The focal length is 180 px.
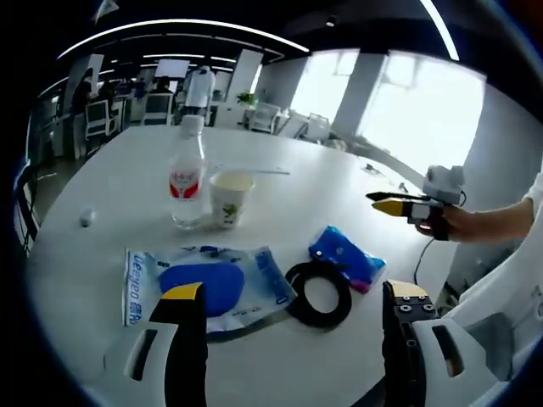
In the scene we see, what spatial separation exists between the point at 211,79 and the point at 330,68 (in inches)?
100.44

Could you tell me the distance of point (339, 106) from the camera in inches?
111.26

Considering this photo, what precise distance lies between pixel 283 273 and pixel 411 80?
296.6 centimetres

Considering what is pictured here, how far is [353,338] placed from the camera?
0.185 metres

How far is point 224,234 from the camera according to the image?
28.4 cm

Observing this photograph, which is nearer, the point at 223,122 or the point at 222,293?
the point at 222,293

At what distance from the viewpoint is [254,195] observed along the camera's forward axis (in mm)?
415

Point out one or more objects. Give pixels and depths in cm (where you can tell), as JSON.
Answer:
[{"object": "blue pouch", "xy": [208, 284], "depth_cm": 18.9}, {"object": "water bottle", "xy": [187, 178]}]

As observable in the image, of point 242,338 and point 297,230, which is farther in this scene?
point 297,230

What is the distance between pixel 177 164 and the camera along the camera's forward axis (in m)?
0.197

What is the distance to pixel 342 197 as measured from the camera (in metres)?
0.567

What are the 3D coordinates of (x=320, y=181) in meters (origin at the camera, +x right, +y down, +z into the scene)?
(0.111, -0.095, 0.622)

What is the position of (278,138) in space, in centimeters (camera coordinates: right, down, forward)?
(-6.2, -43.2, 105.0)

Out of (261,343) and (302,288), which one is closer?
(261,343)

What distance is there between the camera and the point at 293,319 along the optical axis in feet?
0.642

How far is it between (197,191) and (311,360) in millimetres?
266

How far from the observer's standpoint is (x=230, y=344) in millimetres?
145

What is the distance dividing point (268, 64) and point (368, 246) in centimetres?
700.9
